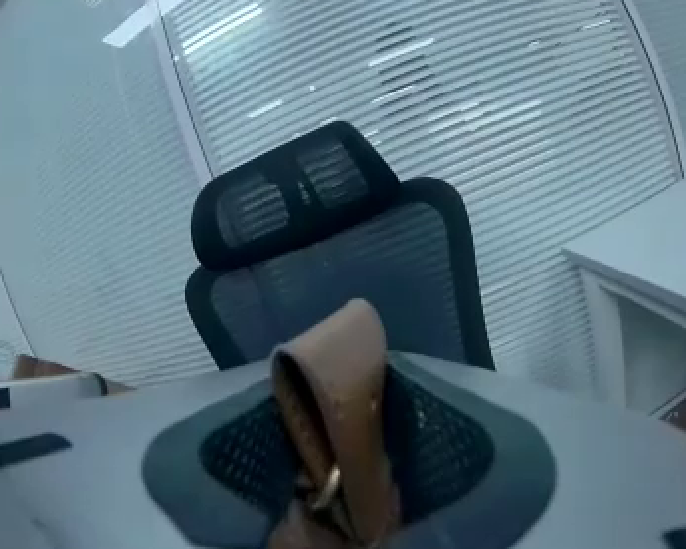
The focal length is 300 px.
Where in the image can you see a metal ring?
(335, 478)

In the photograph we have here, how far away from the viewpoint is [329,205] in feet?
1.583

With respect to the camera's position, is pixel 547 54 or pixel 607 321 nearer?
pixel 547 54

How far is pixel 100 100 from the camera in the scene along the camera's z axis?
0.579 metres

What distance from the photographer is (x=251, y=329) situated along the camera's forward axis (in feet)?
1.789

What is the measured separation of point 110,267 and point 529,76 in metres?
1.134

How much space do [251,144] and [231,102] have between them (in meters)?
0.107

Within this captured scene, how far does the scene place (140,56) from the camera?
1.754 ft

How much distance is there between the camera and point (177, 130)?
0.585 metres

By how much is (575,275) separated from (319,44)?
765 mm

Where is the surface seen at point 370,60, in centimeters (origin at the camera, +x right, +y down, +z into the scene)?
(5.6, -42.6, 50.1)

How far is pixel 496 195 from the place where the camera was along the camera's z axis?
56.1 centimetres

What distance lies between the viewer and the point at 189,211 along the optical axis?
2.108ft

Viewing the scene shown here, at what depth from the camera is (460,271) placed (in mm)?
473

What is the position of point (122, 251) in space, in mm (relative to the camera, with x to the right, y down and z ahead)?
(-578, -34, 696)

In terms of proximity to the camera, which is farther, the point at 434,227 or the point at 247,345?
the point at 247,345

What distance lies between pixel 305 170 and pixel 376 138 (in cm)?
18.1
